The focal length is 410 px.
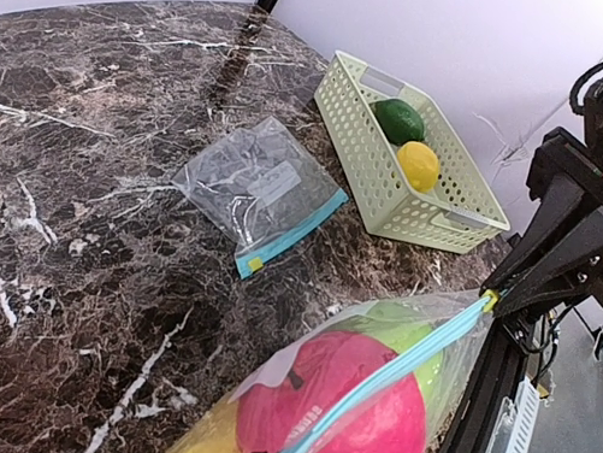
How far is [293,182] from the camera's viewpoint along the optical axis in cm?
42.9

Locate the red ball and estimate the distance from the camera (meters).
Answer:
[299, 406], 0.131 meters

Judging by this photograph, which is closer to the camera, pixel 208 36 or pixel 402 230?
pixel 402 230

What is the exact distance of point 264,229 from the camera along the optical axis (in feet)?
1.196

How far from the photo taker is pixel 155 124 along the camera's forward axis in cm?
39.8

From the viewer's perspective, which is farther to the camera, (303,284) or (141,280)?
(303,284)

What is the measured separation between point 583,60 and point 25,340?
839 millimetres

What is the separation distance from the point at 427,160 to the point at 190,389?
1.390 ft

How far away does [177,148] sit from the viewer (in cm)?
39.2

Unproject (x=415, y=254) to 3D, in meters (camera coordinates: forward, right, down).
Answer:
(0.496, 0.141, 0.034)

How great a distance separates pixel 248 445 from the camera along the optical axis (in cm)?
12.5

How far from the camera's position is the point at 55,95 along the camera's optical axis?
35.1 centimetres

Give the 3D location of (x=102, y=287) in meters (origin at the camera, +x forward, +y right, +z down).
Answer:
(0.266, -0.140, 0.042)

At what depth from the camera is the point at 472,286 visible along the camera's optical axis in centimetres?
52.8

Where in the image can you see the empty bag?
(260, 193)

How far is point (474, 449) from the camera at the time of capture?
0.353 metres

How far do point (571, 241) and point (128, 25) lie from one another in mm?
567

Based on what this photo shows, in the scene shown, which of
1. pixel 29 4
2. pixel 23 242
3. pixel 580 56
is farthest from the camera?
pixel 580 56

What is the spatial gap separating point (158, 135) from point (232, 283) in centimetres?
17.4
